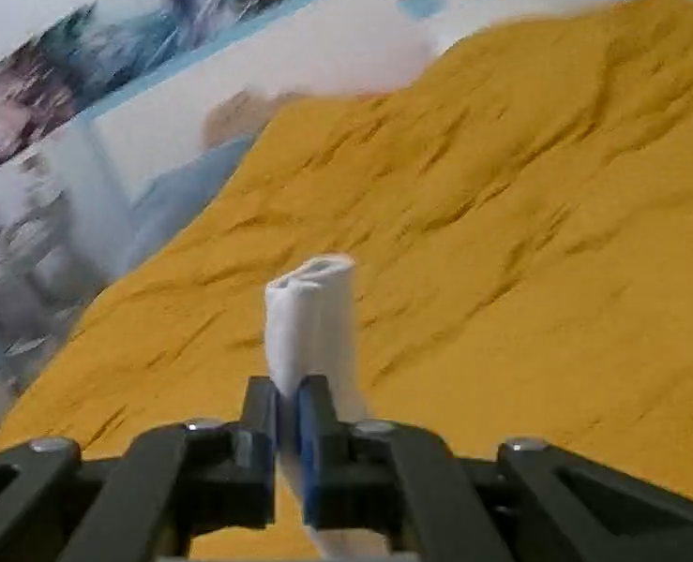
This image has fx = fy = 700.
- Let me check the distance from the surface at (329, 2) to the bedspread at (623, 253).
- 122 cm
- Depth to the surface at (217, 407), please.
- 101 cm
- The surface at (533, 239) and the surface at (237, 191): which is further from the camera?
- The surface at (237, 191)
